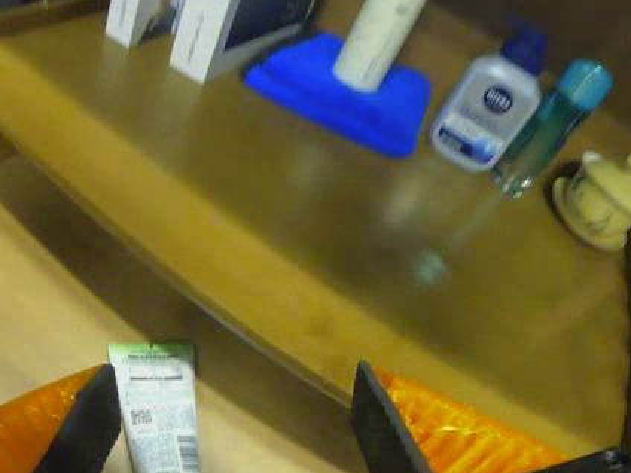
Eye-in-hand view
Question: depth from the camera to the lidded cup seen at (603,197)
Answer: About 34.9 cm.

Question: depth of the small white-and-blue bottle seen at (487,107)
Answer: About 34.0 cm.

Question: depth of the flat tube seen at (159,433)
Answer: About 25.9 cm.

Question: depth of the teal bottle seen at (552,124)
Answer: About 33.5 cm.

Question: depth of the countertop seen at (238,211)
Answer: About 26.3 cm.

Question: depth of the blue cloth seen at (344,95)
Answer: About 34.8 cm.

